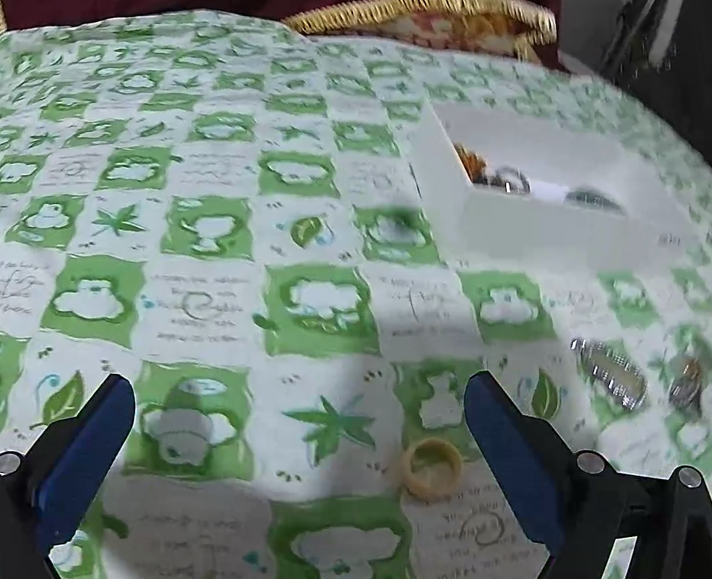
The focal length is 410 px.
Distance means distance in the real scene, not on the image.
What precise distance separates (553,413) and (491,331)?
47 mm

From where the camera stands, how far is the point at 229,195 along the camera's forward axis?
7.90 inches

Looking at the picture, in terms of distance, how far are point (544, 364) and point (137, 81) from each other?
367mm

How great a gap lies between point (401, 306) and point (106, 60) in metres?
0.396

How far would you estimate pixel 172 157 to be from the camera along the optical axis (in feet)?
0.707

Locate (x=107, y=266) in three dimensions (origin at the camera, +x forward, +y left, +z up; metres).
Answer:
(0.158, 0.110, 0.009)

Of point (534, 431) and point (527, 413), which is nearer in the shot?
point (534, 431)

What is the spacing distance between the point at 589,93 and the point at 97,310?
1.998 feet

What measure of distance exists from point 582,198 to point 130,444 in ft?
0.989

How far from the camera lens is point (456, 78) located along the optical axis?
0.377 m

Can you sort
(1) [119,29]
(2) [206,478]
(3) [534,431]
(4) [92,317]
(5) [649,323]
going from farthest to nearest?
(1) [119,29]
(5) [649,323]
(4) [92,317]
(2) [206,478]
(3) [534,431]

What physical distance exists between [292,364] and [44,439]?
9.4 centimetres

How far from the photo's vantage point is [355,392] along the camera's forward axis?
0.481ft

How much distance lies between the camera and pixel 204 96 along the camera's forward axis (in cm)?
27.5

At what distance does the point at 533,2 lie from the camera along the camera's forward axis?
1.294 feet

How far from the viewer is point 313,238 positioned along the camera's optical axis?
0.631 ft

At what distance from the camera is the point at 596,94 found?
1.534 ft

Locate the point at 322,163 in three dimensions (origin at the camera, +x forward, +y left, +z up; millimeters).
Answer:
(235, 19, 75)

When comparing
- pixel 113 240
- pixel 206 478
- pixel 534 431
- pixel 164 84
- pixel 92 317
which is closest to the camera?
pixel 534 431

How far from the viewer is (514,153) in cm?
25.9

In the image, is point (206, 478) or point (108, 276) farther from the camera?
point (108, 276)

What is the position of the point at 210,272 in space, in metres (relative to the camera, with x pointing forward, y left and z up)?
(0.168, 0.062, 0.007)
